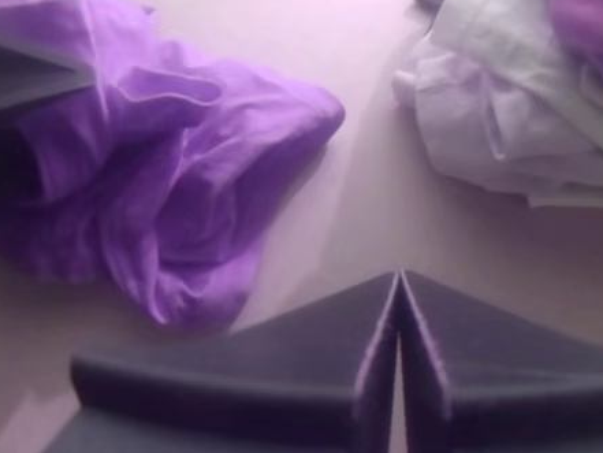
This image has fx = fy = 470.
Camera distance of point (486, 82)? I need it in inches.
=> Approx. 9.6 in
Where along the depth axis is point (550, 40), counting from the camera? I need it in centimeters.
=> Approx. 21.3 cm
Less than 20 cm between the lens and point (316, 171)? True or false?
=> False
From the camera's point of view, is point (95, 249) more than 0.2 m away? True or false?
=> True
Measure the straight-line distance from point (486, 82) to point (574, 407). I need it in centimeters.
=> Approx. 24.5 cm
